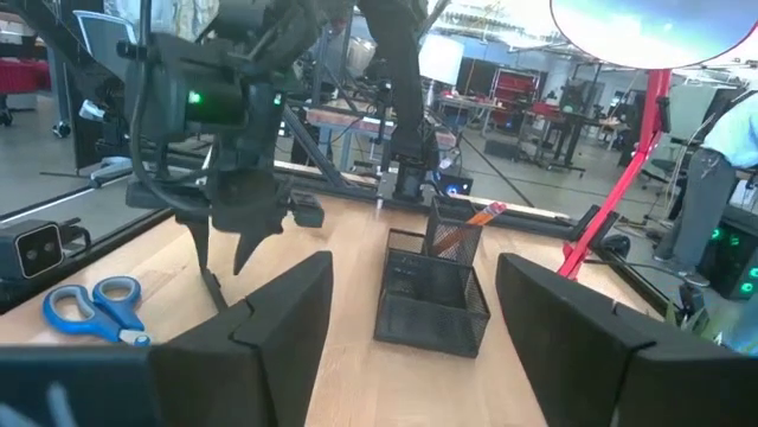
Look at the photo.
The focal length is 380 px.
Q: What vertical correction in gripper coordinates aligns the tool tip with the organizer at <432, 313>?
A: down: 174 mm
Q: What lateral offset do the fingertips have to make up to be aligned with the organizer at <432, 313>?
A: right: 44 mm
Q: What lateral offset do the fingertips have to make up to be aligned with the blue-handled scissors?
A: left: 252 mm
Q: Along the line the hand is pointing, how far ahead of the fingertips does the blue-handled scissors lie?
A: 191 mm
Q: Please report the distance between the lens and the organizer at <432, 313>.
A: 382 mm
